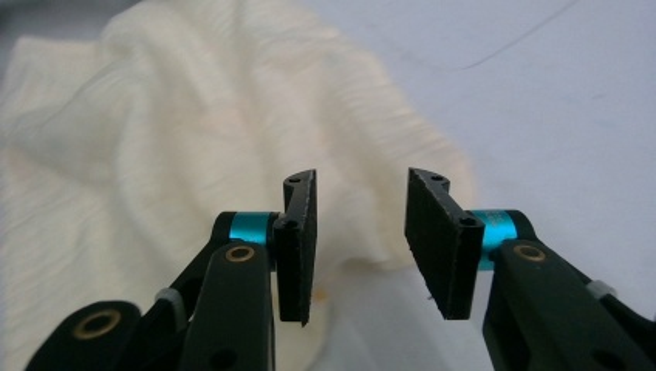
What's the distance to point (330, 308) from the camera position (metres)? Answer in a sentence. Measured from the camera, point (330, 308) is 0.137 m away.
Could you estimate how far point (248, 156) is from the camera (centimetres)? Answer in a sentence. The depth of point (248, 156) is 18.1 cm.
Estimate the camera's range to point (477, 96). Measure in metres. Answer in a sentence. The range from the camera to point (477, 96) is 0.178 m.
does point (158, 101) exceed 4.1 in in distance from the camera Yes
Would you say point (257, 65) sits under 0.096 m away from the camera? No
